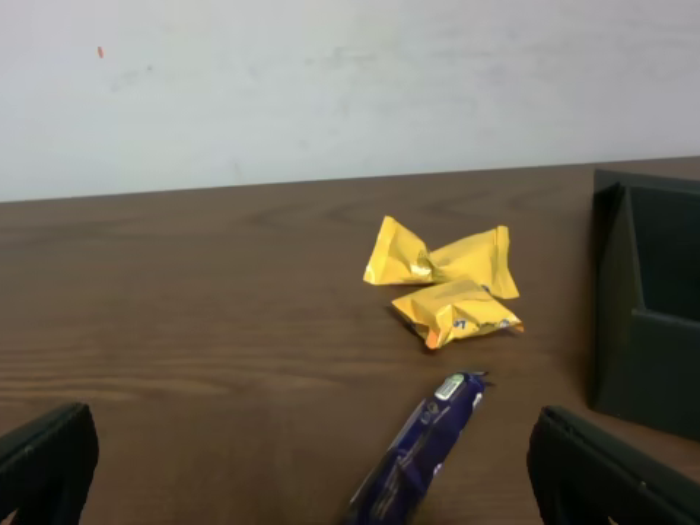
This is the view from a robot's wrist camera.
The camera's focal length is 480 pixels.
Report the depth value at the blue packet at <422, 445>. Tell me briefly. It's 23.7 centimetres away.
Give me the depth of pixel <156, 276>. Tell me briefly. It's roughly 42.0 centimetres from the lens.
Let me know whether the yellow packets at <444, 263> is farther from the camera than 50 centimetres. no
Estimate the distance between the camera and pixel <312, 206>. Tell me briefly. 53.8 centimetres from the camera.
If you measured straight from the yellow packets at <444, 263> to the blue packet at <422, 445> with a ruler, what would you get? Tell me briefly. approx 18.5 centimetres
What is the distance between the camera and pixel <139, 212>? Tell me briefly. Somewhere near 53.0 centimetres.
What is the range offset of pixel <658, 263> behind pixel <161, 339>? Tell me briefly. 6.5 centimetres.
Please tell me the depth of pixel <359, 177> as seen from the camera. Tell me briefly. The depth is 61.9 centimetres.
